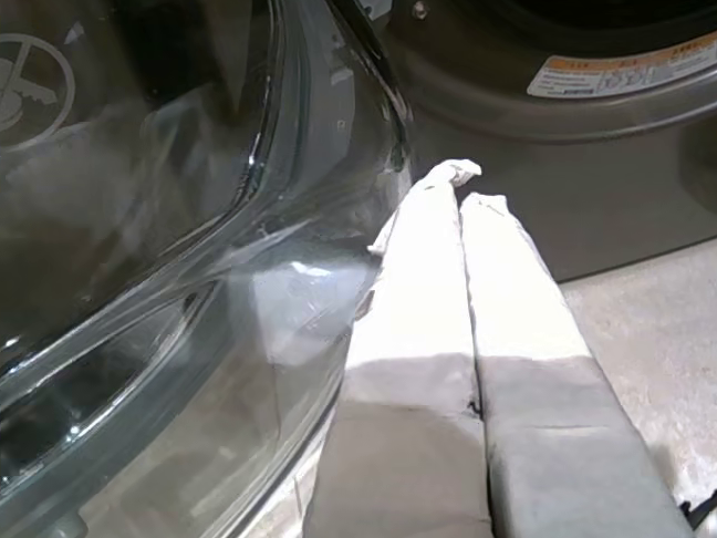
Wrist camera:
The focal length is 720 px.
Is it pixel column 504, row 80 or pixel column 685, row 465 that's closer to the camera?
pixel column 504, row 80
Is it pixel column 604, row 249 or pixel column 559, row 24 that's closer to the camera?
pixel column 559, row 24
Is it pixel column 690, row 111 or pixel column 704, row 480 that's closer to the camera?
pixel column 690, row 111
